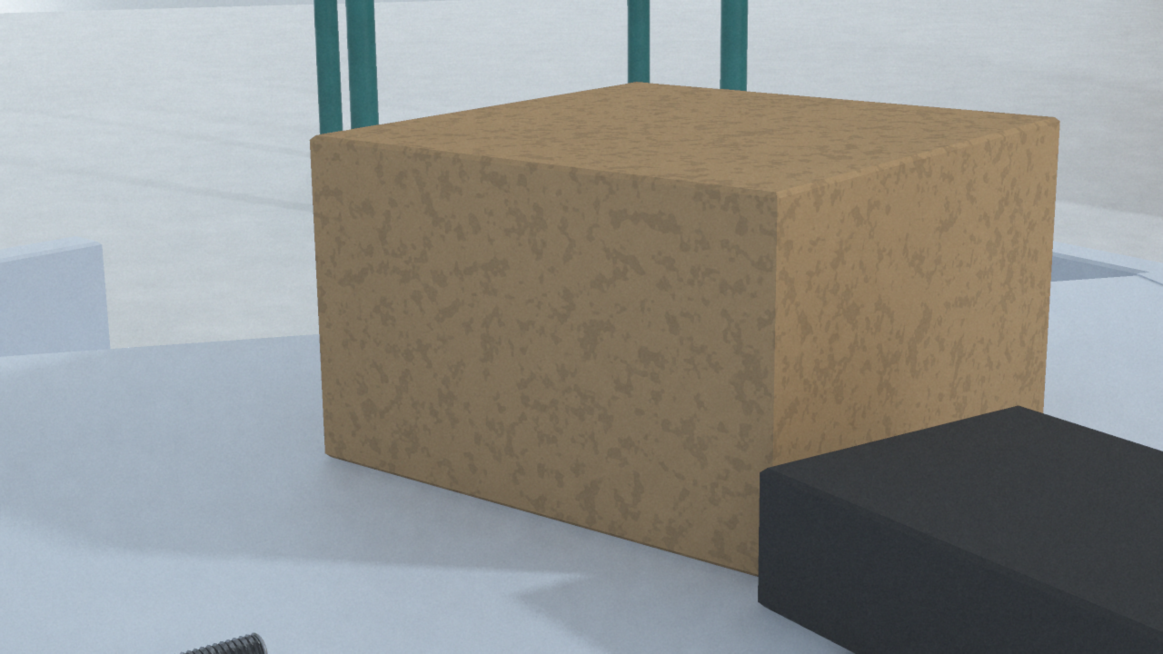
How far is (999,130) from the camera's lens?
32.5 centimetres

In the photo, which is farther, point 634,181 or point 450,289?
point 450,289

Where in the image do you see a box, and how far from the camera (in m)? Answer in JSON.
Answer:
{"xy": [673, 295], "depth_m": 0.282}

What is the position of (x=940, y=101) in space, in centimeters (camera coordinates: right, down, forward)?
(52.0, -32.7, 258.7)

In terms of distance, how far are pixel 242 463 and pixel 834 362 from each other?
0.393ft

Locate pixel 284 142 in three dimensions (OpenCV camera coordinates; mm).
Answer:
(-377, -235, 2273)

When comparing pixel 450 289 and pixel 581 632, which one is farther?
pixel 450 289

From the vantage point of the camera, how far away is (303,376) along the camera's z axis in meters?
0.398

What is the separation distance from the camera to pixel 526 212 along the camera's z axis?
0.979 feet

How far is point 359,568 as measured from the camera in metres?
0.290

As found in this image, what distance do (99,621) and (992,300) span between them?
0.168 m

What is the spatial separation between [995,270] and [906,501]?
0.089m

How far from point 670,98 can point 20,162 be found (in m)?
1.905

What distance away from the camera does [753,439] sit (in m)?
0.278

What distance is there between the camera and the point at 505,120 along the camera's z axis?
0.344 metres

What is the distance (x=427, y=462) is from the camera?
1.069 feet

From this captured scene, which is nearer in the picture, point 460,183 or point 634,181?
point 634,181

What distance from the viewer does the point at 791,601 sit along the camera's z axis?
266 millimetres
